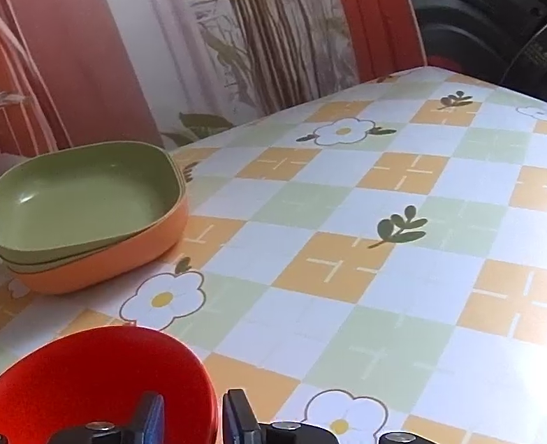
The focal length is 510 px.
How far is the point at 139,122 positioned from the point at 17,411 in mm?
531

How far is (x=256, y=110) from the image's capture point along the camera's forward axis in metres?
0.70

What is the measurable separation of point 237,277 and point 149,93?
403 millimetres

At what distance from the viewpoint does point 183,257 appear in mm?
356

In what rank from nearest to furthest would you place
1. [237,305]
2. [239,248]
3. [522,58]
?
1. [237,305]
2. [239,248]
3. [522,58]

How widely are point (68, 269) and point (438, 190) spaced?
25.6 centimetres

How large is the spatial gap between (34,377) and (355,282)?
0.589 ft

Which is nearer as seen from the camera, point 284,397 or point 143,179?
point 284,397

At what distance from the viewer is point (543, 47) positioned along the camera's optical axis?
59.8 centimetres

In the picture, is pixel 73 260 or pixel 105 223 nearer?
pixel 73 260

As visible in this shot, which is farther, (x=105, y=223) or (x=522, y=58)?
(x=522, y=58)

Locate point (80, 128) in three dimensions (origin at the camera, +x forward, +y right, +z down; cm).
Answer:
(63.9, -24.5, -12.6)

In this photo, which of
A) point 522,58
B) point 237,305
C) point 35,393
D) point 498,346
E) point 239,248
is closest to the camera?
point 35,393

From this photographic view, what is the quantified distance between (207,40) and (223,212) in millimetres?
338

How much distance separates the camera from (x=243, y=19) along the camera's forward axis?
641 millimetres

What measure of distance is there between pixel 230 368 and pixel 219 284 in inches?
2.88

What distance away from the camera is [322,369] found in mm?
244

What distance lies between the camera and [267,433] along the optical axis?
0.10m

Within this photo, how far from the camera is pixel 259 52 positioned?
0.67m

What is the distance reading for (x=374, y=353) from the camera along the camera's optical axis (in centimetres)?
24.4

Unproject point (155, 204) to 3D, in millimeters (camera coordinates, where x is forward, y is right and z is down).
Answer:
(404, -92, -15)

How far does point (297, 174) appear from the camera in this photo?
0.42m

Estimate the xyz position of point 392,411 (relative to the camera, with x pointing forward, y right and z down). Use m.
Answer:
(0.213, 0.054, 0.080)
